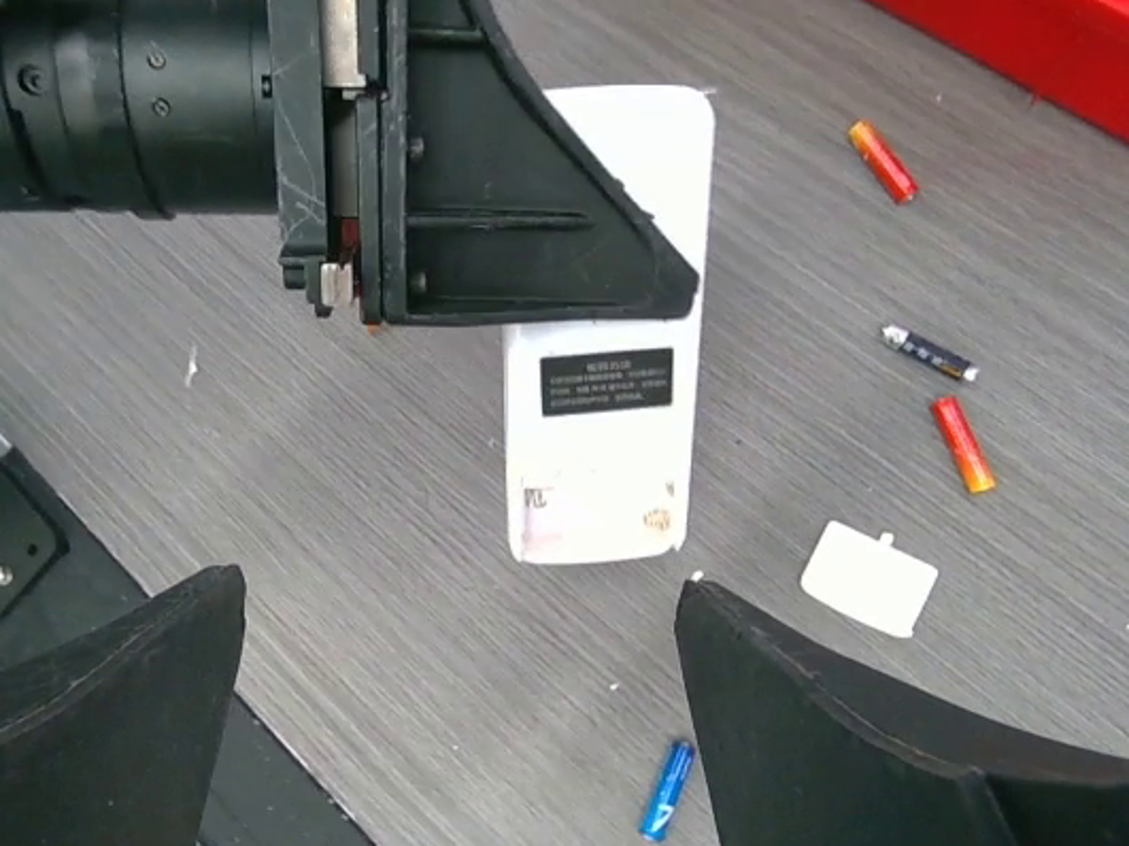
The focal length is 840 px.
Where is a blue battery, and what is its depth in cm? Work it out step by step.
Location: (679, 762)
Edges: (649, 840), (686, 743)
Size in the image = √((686 − 649)² + (840 − 743)²) = 104 px
True size ≈ 4.3 cm
Distance from the camera = focal length × true size / size in the image = 840 × 4.3 / 104 = 34.7 cm
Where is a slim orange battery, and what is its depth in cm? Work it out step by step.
Location: (976, 479)
Edges: (940, 397), (984, 489)
Size in the image = √((984 − 940)² + (489 − 397)²) = 102 px
True size ≈ 4.3 cm
Distance from the camera = focal length × true size / size in the image = 840 × 4.3 / 102 = 35.4 cm
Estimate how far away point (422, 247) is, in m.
0.190
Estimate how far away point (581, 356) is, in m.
0.222
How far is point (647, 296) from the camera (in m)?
0.207
